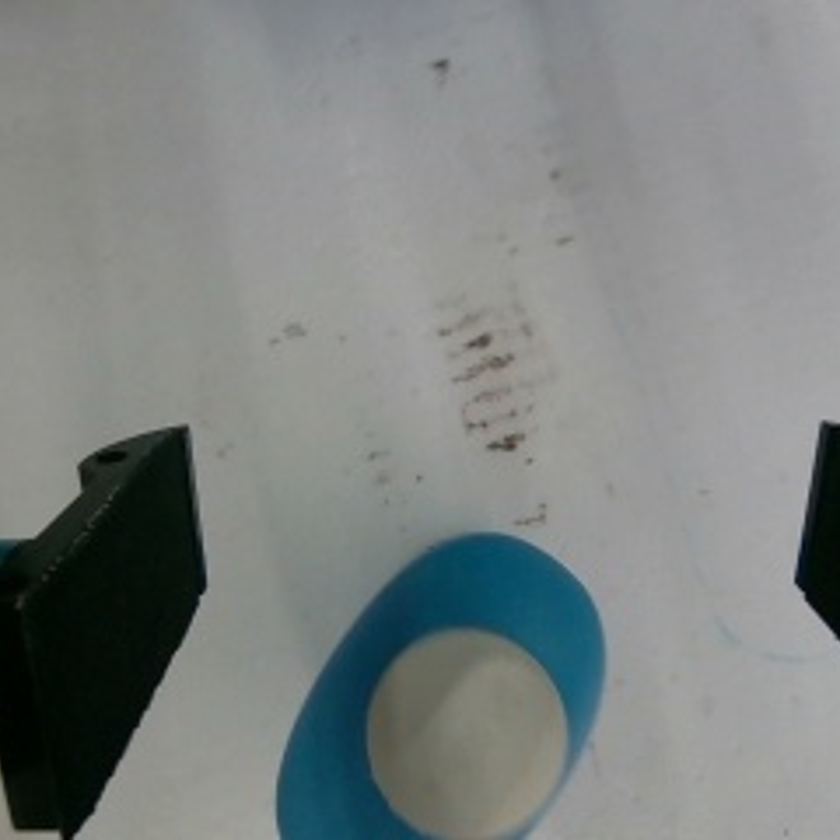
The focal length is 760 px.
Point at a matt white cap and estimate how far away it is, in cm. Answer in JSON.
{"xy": [463, 736], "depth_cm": 11.2}
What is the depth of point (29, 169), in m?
0.345
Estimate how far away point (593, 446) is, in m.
0.321
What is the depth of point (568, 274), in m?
0.335
